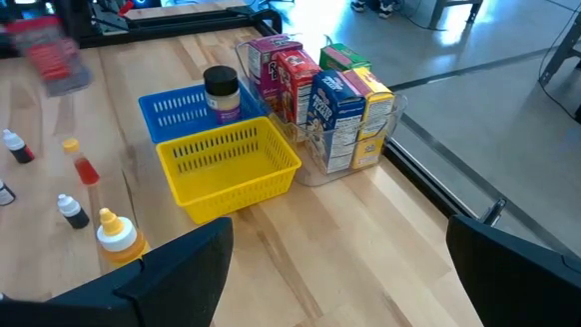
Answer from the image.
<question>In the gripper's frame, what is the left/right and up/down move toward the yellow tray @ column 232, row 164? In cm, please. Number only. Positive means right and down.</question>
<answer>(-13.3, 8.8)</answer>
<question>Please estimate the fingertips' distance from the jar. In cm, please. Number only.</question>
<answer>37.6</answer>
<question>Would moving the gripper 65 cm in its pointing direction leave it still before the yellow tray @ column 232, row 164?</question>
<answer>No.</answer>
